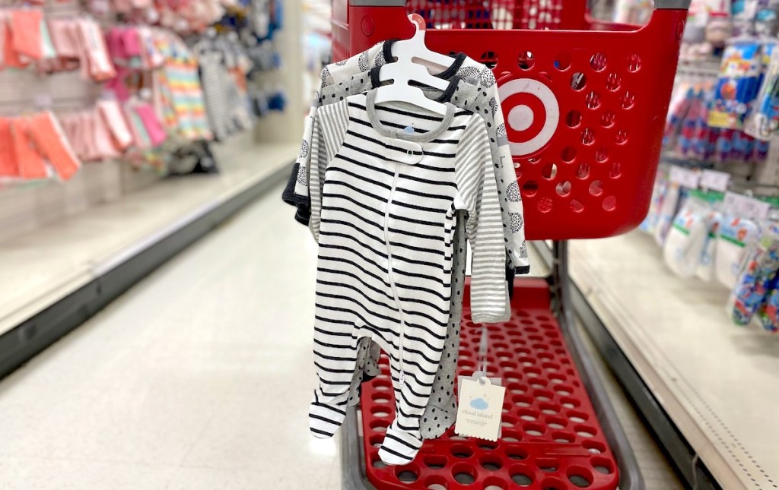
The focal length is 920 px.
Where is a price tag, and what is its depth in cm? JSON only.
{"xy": [479, 406], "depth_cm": 130.0}
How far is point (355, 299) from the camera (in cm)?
128.0
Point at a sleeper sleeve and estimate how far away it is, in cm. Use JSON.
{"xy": [483, 225], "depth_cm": 120.9}
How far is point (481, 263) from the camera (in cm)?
122.0
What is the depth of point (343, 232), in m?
1.26
